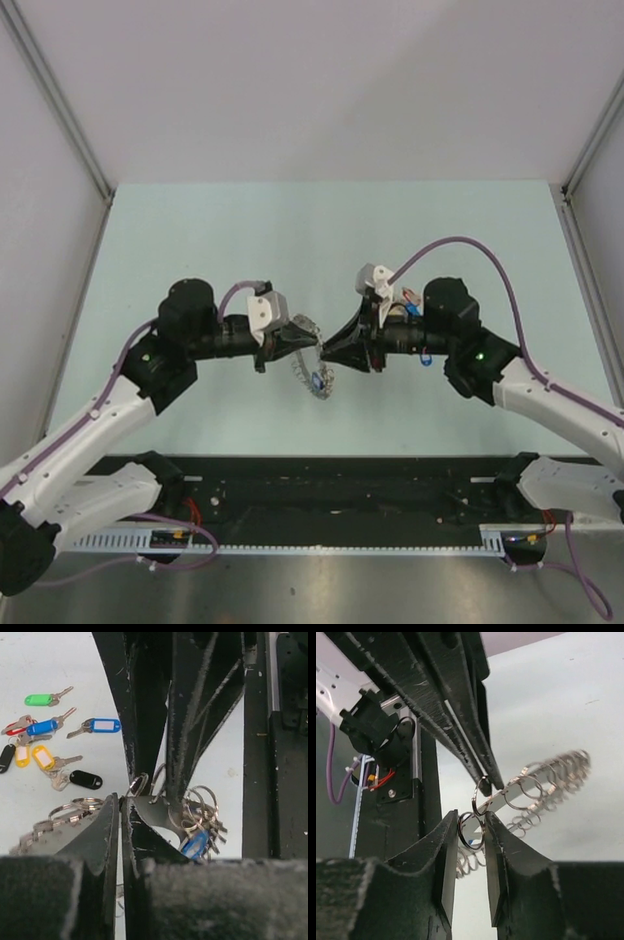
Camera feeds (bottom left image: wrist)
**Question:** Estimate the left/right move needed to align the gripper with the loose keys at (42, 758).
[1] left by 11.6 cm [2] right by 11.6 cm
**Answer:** [1] left by 11.6 cm

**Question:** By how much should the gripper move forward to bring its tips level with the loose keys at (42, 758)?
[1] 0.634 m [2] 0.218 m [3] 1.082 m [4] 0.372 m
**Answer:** [2] 0.218 m

